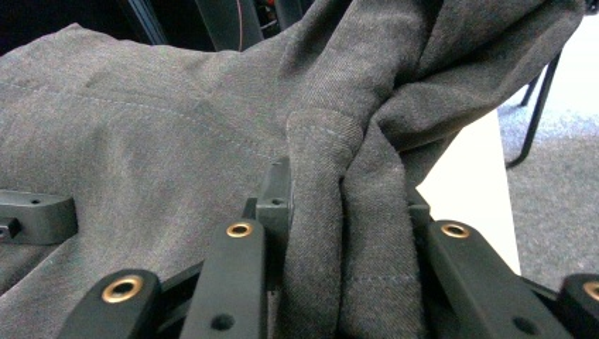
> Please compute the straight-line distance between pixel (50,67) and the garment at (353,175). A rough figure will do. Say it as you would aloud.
Fourteen centimetres.
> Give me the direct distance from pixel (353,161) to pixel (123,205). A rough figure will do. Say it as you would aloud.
Eight centimetres.
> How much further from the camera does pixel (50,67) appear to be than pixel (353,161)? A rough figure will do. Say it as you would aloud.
Five centimetres.
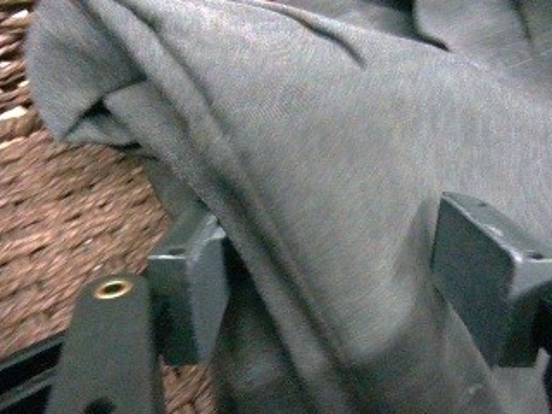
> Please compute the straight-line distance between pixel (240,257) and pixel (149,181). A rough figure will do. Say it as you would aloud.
Eight centimetres.
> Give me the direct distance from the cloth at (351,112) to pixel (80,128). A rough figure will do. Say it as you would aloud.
Eight centimetres.
